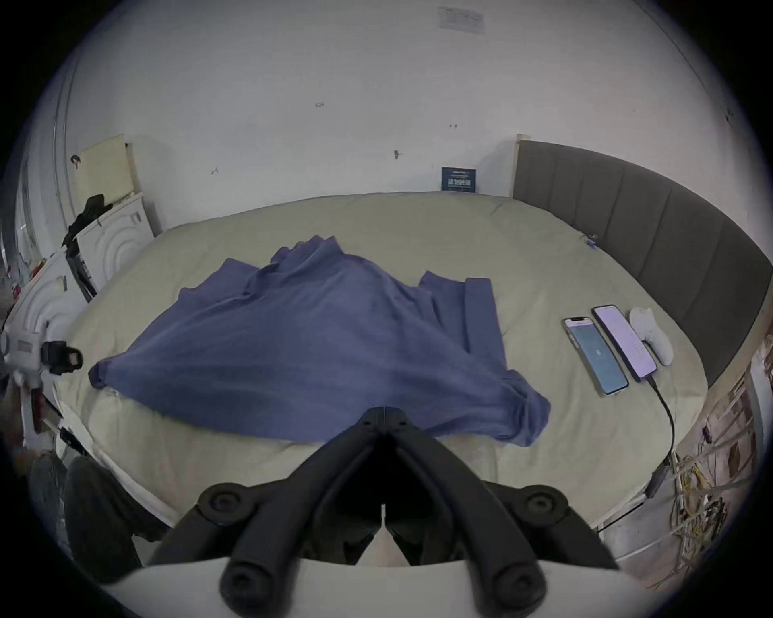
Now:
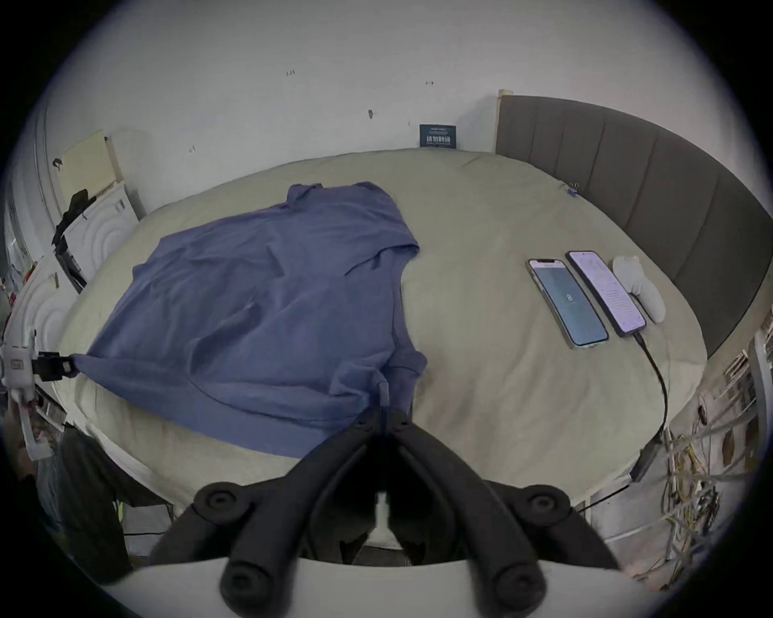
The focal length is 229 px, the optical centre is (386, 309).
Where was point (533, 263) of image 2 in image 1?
[568, 322]
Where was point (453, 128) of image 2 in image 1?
[473, 172]
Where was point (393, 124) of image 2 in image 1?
[416, 166]
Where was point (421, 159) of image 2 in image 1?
[448, 205]
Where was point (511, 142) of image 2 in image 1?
[529, 188]
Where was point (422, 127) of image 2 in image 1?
[444, 170]
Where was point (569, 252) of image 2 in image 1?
[594, 308]
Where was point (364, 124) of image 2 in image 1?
[389, 163]
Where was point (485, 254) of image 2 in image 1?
[529, 315]
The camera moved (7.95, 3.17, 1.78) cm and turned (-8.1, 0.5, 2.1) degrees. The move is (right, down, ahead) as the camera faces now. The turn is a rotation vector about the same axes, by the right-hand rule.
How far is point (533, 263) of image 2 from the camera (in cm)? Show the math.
In image 1: (568, 322)
Lens distortion: too large to triangulate
Estimated depth ≈ 27.0 cm
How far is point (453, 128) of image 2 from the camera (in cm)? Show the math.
In image 1: (473, 172)
Lens distortion: too large to triangulate
Estimated depth ≈ 82.7 cm
